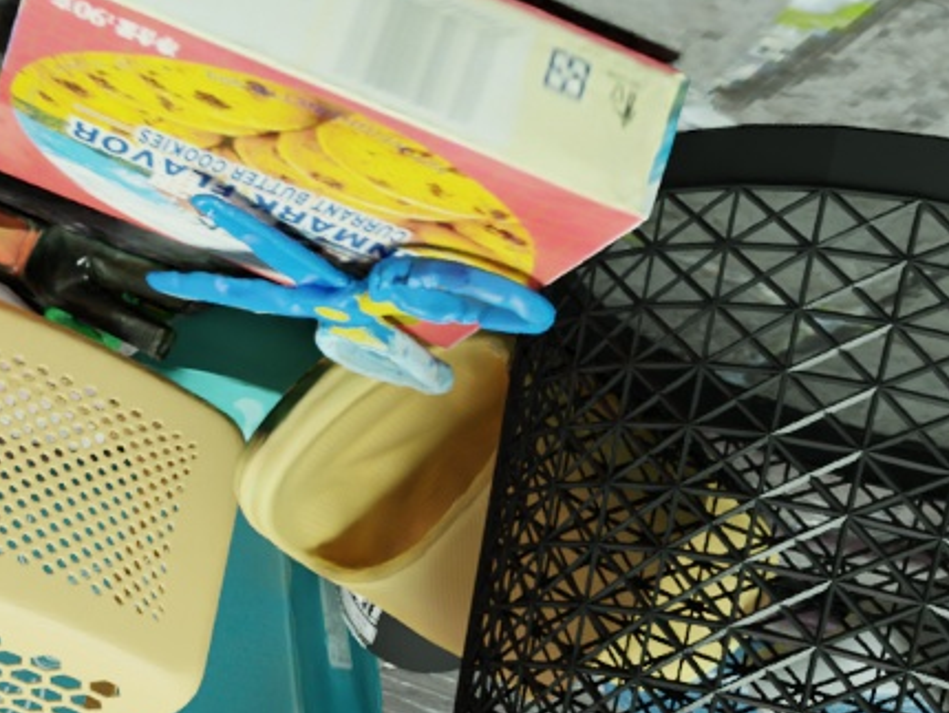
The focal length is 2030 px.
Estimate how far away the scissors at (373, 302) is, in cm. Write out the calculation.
Edge pixels: (193, 207), (553, 307)
True size across the line of sight: about 9.7 cm
Size in pixels = sqrt((553 - 193)^2 + (307 - 207)^2) = 374 px
Distance from the camera = focal length * true size / size in pixels = 2030 * 9.7 / 374 = 52.6 cm
